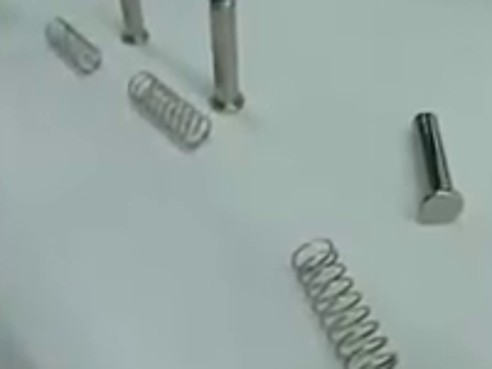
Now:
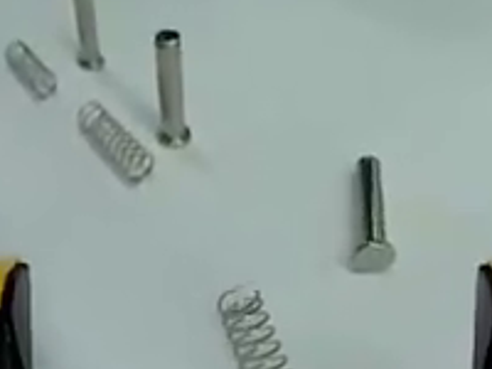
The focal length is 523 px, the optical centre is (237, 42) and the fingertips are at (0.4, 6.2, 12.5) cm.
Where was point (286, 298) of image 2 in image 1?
[360, 250]
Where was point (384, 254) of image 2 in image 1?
[453, 203]
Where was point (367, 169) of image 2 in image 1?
[425, 125]
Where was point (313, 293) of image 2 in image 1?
[385, 245]
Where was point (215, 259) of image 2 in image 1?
[280, 218]
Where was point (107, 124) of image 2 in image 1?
[159, 92]
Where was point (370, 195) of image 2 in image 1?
[431, 149]
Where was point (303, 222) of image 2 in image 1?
[367, 178]
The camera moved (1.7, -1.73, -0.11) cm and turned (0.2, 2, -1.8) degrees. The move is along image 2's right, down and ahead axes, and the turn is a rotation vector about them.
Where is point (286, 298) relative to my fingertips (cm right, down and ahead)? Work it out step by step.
Same point in image 1: (360, 250)
Lens distortion: too large to triangulate
Depth ≈ 17.8 cm
Right of the camera ≈ 1.8 cm
Down from the camera ≈ 9.6 cm
Offset = (right, down, depth) − fingertips = (1.8, 9.6, 17.8) − (0.4, 6.2, 12.5) = (1.4, 3.4, 5.3) cm
Would the fingertips close on that exact spot? no
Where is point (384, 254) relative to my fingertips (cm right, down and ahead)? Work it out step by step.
Same point in image 1: (453, 203)
Lens distortion: too large to triangulate
Depth ≈ 18.5 cm
Right of the camera ≈ 5.7 cm
Down from the camera ≈ 8.2 cm
Offset = (right, down, depth) − fingertips = (5.7, 8.2, 18.5) − (0.4, 6.2, 12.5) = (5.3, 2.0, 6.0) cm
Would the fingertips close on that exact spot? no
